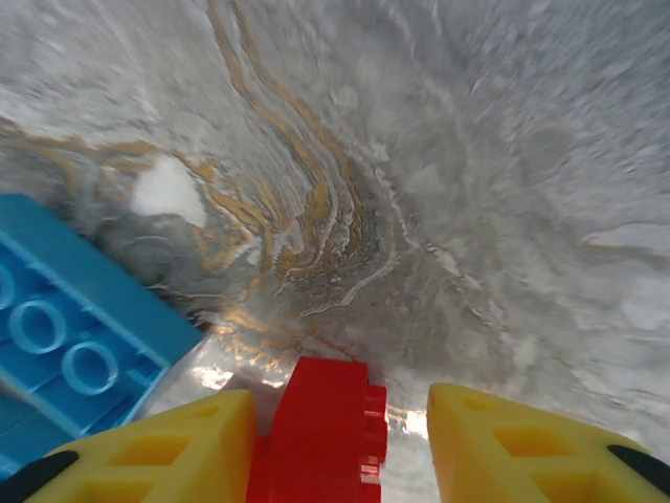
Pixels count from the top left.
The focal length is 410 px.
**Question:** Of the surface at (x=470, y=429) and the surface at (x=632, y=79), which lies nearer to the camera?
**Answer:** surface at (x=470, y=429)

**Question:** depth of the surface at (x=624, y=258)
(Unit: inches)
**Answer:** 3.9

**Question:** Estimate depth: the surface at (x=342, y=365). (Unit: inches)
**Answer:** 4.3

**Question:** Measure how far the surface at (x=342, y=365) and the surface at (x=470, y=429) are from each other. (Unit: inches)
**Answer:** 1.8

